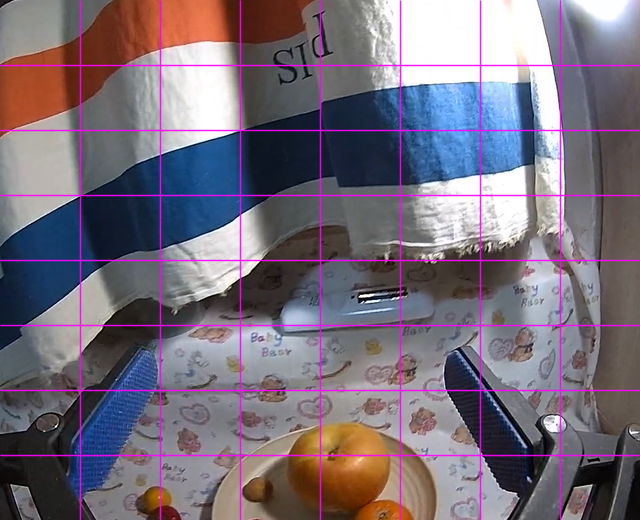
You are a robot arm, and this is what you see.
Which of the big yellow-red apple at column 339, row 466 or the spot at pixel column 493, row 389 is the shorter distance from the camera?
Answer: spot at pixel column 493, row 389
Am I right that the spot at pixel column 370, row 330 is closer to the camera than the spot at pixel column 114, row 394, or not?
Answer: no
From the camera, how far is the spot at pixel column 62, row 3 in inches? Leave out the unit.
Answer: 7.1
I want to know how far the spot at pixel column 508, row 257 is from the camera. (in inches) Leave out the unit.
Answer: 12.4
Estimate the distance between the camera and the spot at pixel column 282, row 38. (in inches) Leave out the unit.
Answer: 10.9
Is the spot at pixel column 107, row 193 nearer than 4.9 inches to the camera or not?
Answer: no
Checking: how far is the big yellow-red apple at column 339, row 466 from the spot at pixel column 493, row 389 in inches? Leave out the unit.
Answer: 7.7
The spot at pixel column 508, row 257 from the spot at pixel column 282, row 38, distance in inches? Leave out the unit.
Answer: 12.1
